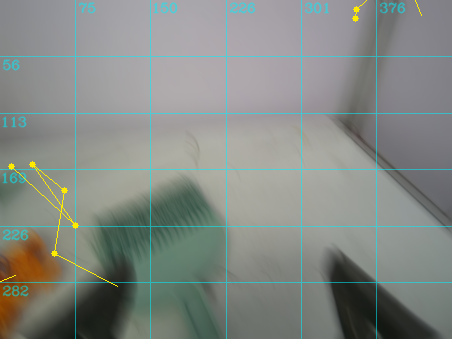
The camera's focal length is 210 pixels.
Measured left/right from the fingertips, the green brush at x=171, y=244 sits 2.2 inches to the left.
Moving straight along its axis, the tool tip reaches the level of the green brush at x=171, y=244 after 3.5 inches.
